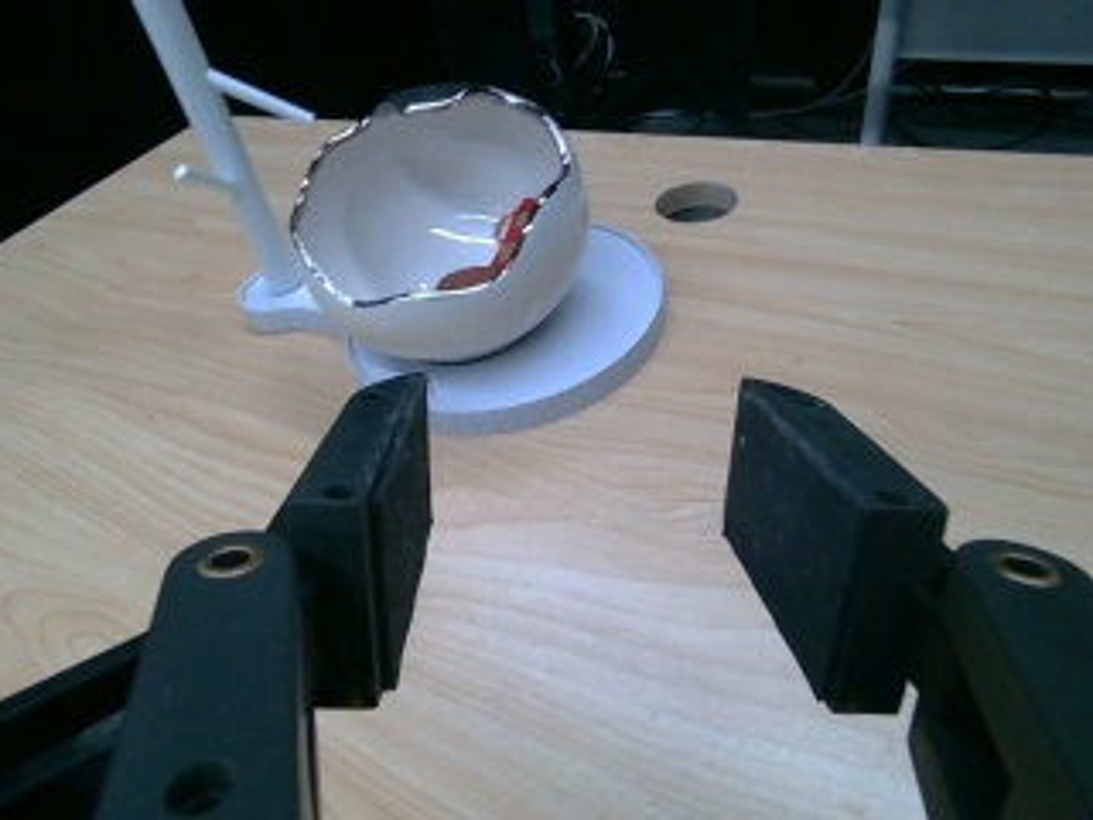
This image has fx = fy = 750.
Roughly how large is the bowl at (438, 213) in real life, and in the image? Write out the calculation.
Real size ~ 13.5 cm
Edge pixels: (310, 271), (582, 180)
Size in the image = sqrt((582 - 310)**2 + (271 - 180)**2) = 287 px
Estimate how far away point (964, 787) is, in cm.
6.4
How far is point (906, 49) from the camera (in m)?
1.454
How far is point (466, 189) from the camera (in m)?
0.394
